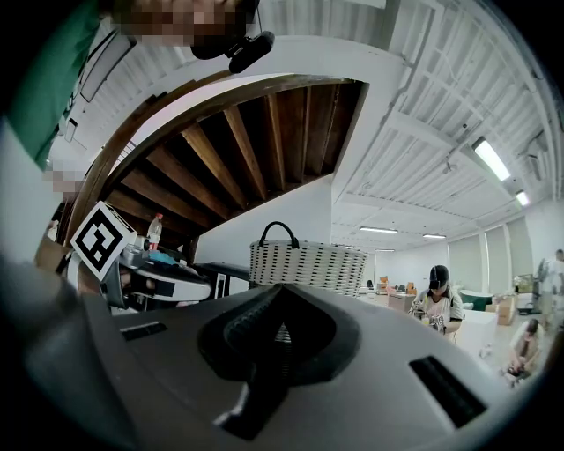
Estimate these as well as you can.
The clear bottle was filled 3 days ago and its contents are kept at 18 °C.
[request] From this vantage point, how far off is the basket at <305, 265> in metres?
[reply] 0.33 meters
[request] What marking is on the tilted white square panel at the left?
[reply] It has a black-and-white blocky marker pattern, like a fiducial tag.
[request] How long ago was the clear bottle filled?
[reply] 3 days ago
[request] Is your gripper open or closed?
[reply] It looks closed, with its dark jaws brought together at the front.
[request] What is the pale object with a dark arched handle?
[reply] It is a woven basket.
